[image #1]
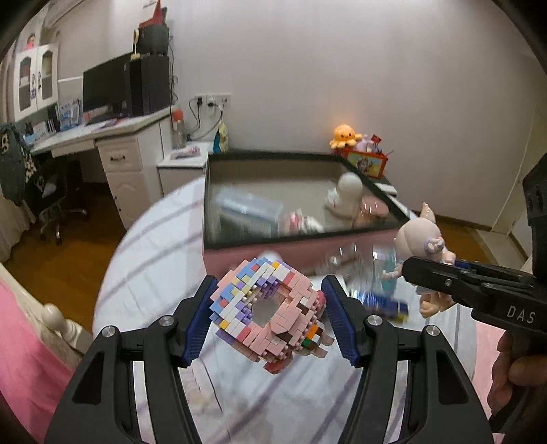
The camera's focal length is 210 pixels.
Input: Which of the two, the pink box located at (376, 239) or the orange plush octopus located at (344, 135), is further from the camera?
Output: Ranking the pink box located at (376, 239) and the orange plush octopus located at (344, 135) by depth, the farther comes out as the orange plush octopus.
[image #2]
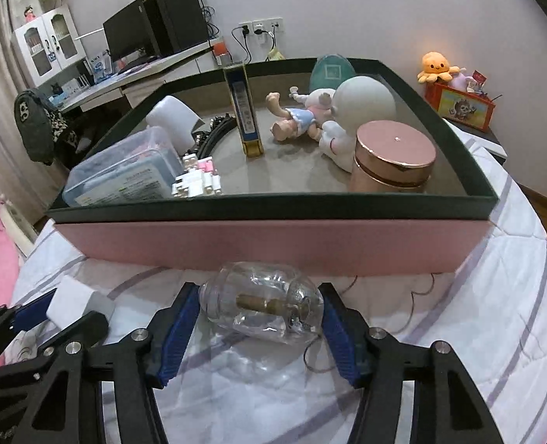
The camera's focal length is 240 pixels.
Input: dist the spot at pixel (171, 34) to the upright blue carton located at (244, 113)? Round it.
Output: In the real scene, the spot at pixel (171, 34) and the upright blue carton located at (244, 113) are separated by 1.14 meters, point to point.
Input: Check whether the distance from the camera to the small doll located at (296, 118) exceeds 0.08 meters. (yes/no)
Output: Yes
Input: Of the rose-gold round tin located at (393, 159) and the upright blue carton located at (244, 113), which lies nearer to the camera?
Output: Between the rose-gold round tin located at (393, 159) and the upright blue carton located at (244, 113), the one that comes first in depth is the rose-gold round tin.
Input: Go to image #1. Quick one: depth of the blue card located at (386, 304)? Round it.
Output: The distance between the camera and the blue card located at (386, 304) comes out to 0.20 meters.
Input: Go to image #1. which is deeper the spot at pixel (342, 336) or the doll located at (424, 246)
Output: Of the spot at pixel (342, 336) and the doll located at (424, 246), the camera is farther from the doll located at (424, 246).
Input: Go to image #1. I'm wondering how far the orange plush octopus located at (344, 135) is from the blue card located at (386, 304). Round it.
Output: distance from the blue card located at (386, 304) to the orange plush octopus located at (344, 135) is roughly 1.19 meters
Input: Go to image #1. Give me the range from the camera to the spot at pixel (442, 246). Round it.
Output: Relative to the camera, the spot at pixel (442, 246) sits at a depth of 0.11 meters.
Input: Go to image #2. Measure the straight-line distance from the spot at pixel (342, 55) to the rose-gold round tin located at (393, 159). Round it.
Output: The Euclidean distance from the spot at pixel (342, 55) to the rose-gold round tin located at (393, 159) measures 1.22 meters.
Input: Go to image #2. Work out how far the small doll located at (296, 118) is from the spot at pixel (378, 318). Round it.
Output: The vector from the small doll located at (296, 118) to the spot at pixel (378, 318) has a length of 0.15 meters.
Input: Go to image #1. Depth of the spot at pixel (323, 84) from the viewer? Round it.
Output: From where the picture was taken, the spot at pixel (323, 84) is about 1.09 meters away.
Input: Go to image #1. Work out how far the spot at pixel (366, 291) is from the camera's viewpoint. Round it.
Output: The z-distance from the camera to the spot at pixel (366, 291) is 0.21 meters.
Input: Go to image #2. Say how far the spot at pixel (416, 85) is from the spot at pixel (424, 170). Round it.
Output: The real-world distance between the spot at pixel (416, 85) and the spot at pixel (424, 170) is approximately 1.24 meters.
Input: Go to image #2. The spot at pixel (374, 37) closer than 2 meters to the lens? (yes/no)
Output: Yes
